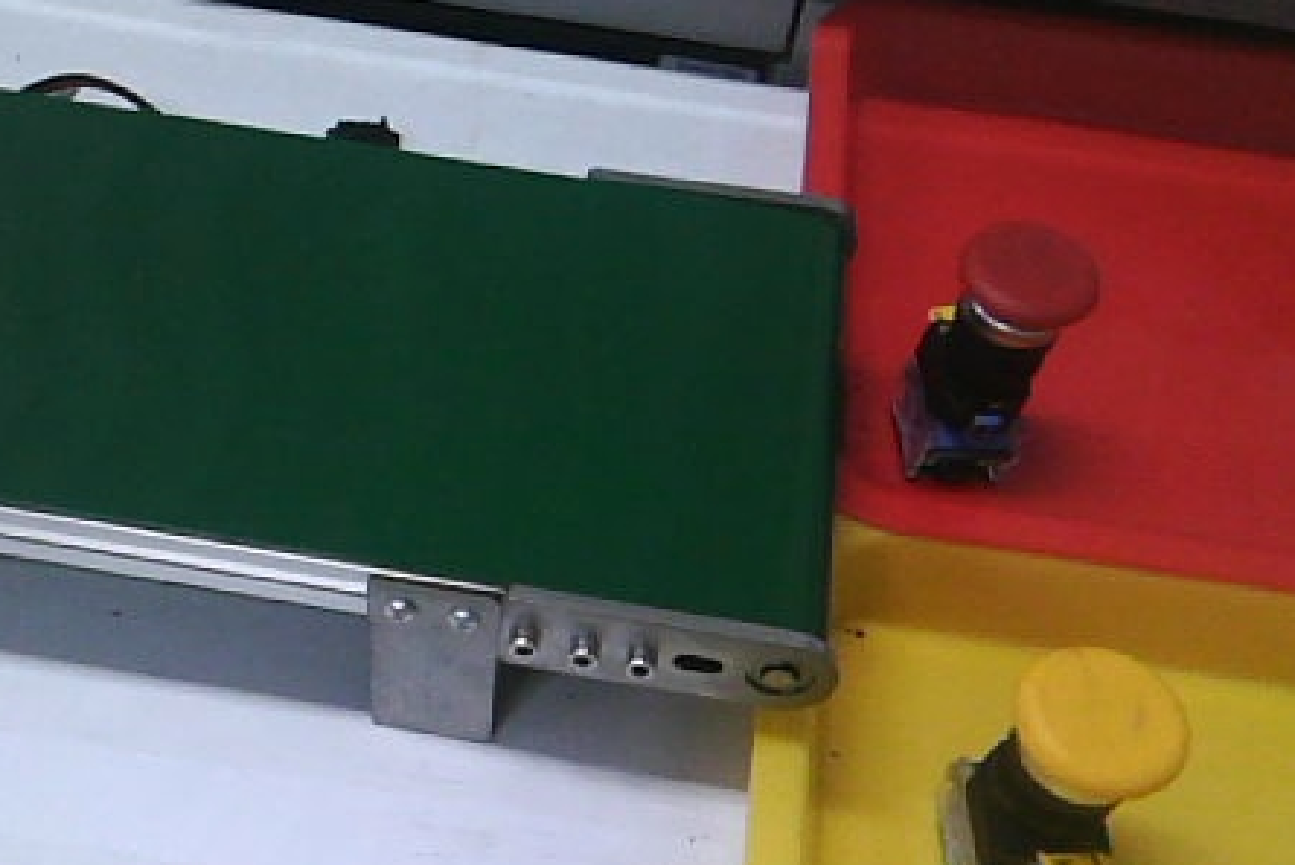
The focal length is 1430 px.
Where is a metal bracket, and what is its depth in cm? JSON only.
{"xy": [432, 630], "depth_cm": 35.5}
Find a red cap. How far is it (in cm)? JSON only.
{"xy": [1031, 281], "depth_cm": 39.2}
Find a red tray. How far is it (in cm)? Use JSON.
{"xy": [1220, 420], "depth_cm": 47.1}
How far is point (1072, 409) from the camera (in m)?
0.472
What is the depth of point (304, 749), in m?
0.396
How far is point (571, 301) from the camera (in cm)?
39.4
